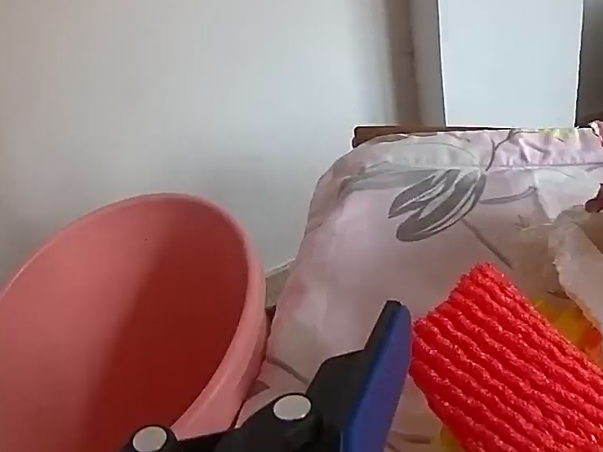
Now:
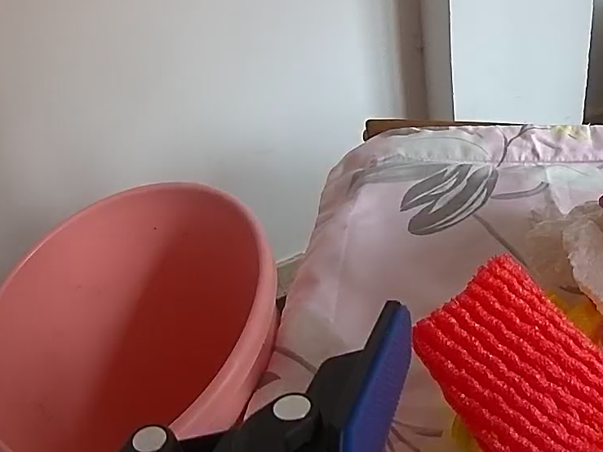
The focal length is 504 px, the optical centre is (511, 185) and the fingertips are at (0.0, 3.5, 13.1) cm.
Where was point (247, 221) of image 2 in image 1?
[236, 231]
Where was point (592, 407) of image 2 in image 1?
[578, 414]
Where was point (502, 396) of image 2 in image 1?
[486, 404]
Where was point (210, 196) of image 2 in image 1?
[199, 206]
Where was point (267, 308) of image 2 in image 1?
[255, 318]
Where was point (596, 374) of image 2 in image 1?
[580, 380]
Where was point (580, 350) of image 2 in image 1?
[564, 356]
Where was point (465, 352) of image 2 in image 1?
[448, 360]
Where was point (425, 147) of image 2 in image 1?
[413, 153]
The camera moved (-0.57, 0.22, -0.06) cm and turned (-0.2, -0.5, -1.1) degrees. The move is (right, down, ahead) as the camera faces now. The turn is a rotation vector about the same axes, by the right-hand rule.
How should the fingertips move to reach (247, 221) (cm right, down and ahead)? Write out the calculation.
Match in image 1: (236, 231)
Lens distortion: too large to triangulate
Depth ~ 26.3 cm
Right of the camera ~ -15.3 cm
Down from the camera ~ 2.1 cm
From the fingertips = (right, down, depth) - fingertips = (-15.3, 2.1, 26.3) - (0.0, 3.5, 13.1) = (-15.3, -1.4, 13.2) cm
Is that point where the fingertips would close? no
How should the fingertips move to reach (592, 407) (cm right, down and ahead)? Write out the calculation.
Match in image 1: (578, 414)
Lens distortion: too large to triangulate
Depth ~ 17.5 cm
Right of the camera ~ 3.1 cm
Down from the camera ~ 8.3 cm
From the fingertips = (right, down, depth) - fingertips = (3.1, 8.3, 17.5) - (0.0, 3.5, 13.1) = (3.1, 4.8, 4.4) cm
Is that point where the fingertips would close? no
